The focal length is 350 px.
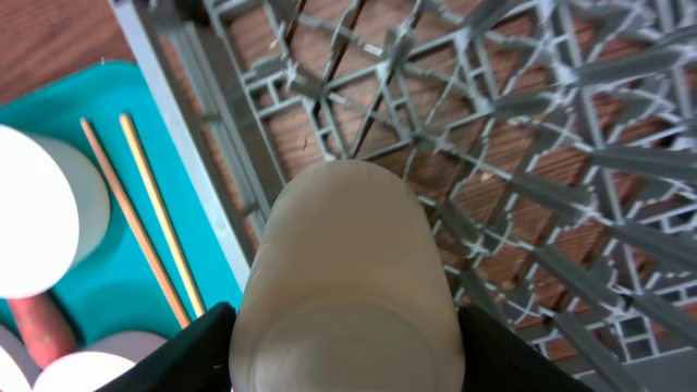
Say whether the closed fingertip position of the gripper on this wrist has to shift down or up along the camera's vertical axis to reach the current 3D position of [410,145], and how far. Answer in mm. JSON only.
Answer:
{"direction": "up", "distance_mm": 68}

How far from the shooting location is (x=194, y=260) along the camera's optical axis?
0.281 m

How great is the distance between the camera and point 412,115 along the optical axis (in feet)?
0.779

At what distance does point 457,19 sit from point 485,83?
0.044m

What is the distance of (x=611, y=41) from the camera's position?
215mm

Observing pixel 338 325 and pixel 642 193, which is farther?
pixel 642 193

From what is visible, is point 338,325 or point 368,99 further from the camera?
point 368,99

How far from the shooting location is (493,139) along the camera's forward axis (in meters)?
0.239

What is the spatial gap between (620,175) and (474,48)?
130mm

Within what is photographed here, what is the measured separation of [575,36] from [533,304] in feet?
0.598

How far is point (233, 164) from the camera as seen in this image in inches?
7.33

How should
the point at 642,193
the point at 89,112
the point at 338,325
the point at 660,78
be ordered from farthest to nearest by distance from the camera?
the point at 89,112
the point at 642,193
the point at 660,78
the point at 338,325

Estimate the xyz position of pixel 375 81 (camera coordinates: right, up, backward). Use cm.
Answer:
(2.0, 7.5, -23.3)

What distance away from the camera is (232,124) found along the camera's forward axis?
19.9cm

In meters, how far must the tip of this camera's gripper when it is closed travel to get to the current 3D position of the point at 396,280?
0.024

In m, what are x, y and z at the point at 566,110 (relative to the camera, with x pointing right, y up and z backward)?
(0.143, 0.054, -0.226)

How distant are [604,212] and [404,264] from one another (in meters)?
0.219

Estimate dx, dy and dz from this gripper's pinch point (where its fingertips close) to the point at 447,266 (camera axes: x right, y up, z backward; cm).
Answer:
(7.5, -1.8, -16.3)

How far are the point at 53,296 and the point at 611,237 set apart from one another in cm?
43.7

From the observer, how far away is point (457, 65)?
0.743 feet

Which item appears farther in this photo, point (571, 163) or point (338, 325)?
point (571, 163)

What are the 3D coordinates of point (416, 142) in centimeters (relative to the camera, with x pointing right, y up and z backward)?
(4.9, 3.6, -24.2)

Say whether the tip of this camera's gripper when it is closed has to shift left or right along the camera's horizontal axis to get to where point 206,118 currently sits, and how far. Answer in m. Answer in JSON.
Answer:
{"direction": "left", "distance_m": 0.069}

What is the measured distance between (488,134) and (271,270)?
198 mm

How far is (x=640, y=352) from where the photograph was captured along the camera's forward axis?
0.250 m

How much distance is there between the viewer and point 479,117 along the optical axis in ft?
0.759

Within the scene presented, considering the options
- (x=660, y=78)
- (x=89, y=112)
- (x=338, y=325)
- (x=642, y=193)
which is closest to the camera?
(x=338, y=325)
